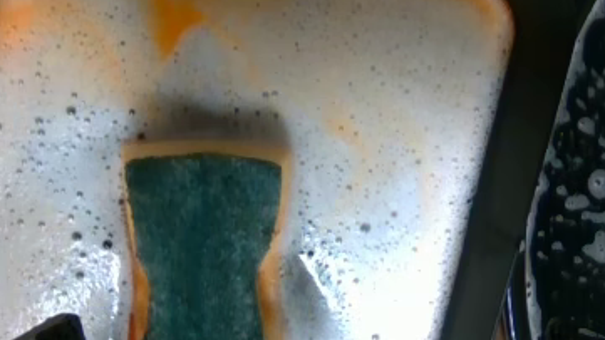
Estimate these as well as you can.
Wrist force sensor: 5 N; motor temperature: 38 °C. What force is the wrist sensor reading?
It reads 5 N.

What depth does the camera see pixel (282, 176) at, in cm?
18.9 cm

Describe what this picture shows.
A sponge with a dark green face and a yellowish-orange edge rests on a wet, pale surface covered in small bubbles or droplets and orange smears, with a dark strip and a dark, speckled area to the right.

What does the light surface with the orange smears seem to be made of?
It looks like smooth, shiny plastic or glazed ceramic, but the photo doesn't settle which.

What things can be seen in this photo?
A sponge, a pale wet surface with orange smears and bubbles or droplets, a dark strip, a dark speckled area, and a small black part at the bottom left edge.

